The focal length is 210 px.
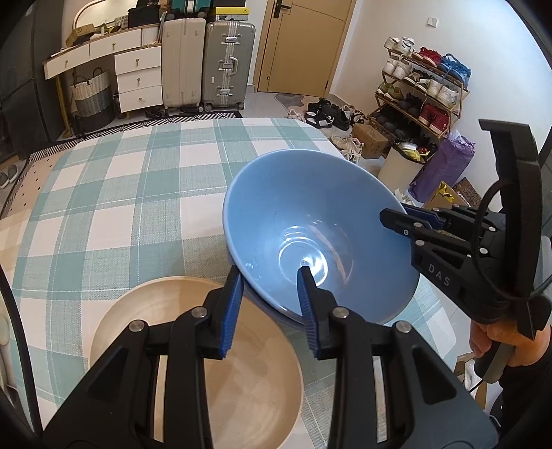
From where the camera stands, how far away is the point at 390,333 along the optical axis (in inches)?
2.60

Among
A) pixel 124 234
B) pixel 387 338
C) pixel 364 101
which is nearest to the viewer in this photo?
pixel 387 338

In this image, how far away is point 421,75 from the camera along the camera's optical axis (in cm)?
119.4

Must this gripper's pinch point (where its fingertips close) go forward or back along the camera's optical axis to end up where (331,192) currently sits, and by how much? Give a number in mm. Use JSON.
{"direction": "forward", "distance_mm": 106}

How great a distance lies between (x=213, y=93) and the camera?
5.600 feet

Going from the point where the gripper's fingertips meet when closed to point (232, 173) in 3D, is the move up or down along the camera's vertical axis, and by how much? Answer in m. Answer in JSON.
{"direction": "up", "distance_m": 0.127}

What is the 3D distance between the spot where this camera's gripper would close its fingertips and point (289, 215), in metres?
0.11

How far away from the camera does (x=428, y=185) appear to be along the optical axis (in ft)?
4.51

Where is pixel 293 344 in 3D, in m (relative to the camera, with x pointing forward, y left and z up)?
(0.242, -0.033, -0.169)

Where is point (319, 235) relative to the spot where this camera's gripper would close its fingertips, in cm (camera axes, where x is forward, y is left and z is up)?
(10.9, -5.8, 1.2)

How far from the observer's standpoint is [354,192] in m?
0.23

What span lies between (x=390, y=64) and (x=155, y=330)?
7.573 feet

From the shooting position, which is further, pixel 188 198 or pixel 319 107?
pixel 319 107

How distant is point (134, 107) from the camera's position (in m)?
1.52

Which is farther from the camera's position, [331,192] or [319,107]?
[319,107]

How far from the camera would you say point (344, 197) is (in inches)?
9.20

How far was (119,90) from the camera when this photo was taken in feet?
4.30

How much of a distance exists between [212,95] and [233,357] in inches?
81.31

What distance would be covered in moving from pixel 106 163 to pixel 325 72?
301.7 cm

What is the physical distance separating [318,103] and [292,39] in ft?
3.13

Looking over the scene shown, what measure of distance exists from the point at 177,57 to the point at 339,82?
2294mm

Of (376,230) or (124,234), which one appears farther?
(124,234)

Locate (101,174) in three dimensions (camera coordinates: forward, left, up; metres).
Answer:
(0.389, 0.410, 0.102)

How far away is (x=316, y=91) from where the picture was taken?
2655 mm

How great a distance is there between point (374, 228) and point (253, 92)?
266.9 centimetres

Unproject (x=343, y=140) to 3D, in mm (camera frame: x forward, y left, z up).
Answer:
(1581, -605, 622)

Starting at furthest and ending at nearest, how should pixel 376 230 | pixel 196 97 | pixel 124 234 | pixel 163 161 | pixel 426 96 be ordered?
pixel 196 97 > pixel 426 96 > pixel 163 161 > pixel 124 234 > pixel 376 230
